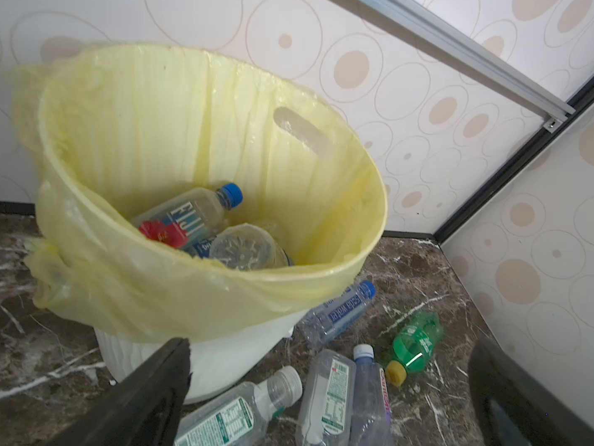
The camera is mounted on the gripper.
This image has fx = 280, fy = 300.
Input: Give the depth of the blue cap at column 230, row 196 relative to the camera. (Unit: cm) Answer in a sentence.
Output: The depth is 37.3 cm.
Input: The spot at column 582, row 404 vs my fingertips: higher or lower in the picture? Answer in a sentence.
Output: The spot at column 582, row 404 is lower in the picture.
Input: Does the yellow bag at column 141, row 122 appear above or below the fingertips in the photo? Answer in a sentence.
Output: In the photo, the yellow bag at column 141, row 122 is above the fingertips.
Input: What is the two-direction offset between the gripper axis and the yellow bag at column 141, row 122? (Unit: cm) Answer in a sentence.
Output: It's 18.6 cm left and 2.2 cm up in the gripper's frame.
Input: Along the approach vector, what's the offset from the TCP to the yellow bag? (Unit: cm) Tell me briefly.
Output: 22.5 cm more.
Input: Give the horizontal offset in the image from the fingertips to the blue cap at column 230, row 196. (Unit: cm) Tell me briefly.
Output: Best guess: 12.7 cm left.
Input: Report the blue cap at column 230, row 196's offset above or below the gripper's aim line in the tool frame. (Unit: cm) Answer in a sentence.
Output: For the arm to point straight at the blue cap at column 230, row 196, its up/down shift in the gripper's own frame is 8.0 cm down.
